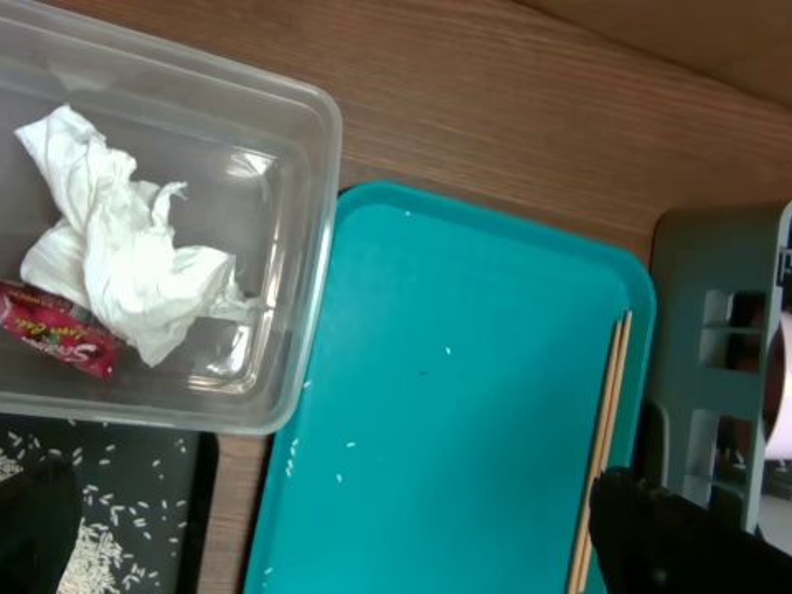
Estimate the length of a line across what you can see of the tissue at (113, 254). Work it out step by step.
Physical size ≈ 8.7 cm
Edge pixels: (80, 304), (159, 186)
Size in pixels = √((159 - 80)² + (304 - 186)²) = 142 px
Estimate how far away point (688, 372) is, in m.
0.428
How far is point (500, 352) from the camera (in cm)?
42.8
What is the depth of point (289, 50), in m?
0.385
